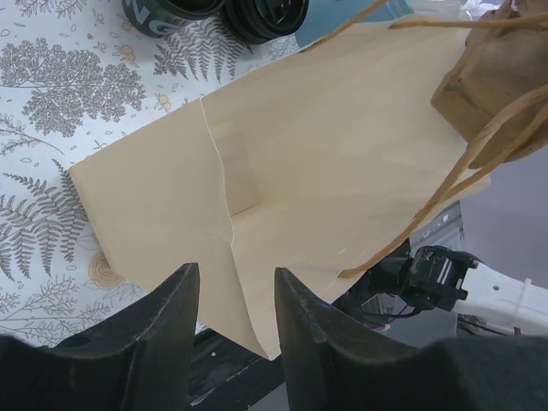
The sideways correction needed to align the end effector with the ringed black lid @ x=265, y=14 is 0.028 metres right.
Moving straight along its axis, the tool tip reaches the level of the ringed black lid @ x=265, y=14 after 0.357 metres.
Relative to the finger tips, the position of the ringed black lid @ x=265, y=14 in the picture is higher.
